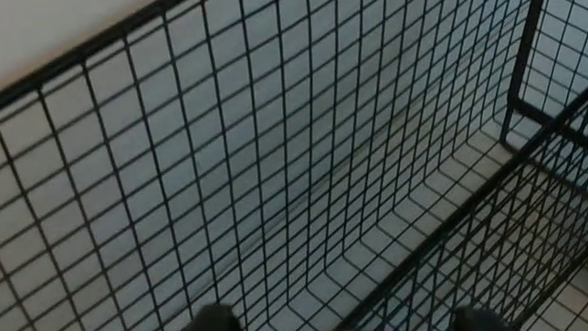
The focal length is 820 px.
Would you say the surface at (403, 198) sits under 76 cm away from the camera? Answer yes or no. yes
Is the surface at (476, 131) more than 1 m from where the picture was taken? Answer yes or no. no
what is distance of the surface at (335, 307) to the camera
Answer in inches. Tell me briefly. The distance between the lens and the surface at (335, 307) is 17 in.
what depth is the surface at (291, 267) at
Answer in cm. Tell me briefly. Looking through the camera, the surface at (291, 267) is about 44 cm away.
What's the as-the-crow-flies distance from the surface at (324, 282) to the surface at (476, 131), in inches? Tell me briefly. The distance separating the surface at (324, 282) and the surface at (476, 131) is roughly 6 in.
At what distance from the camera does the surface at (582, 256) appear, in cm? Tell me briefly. The distance between the lens and the surface at (582, 256) is 44 cm.
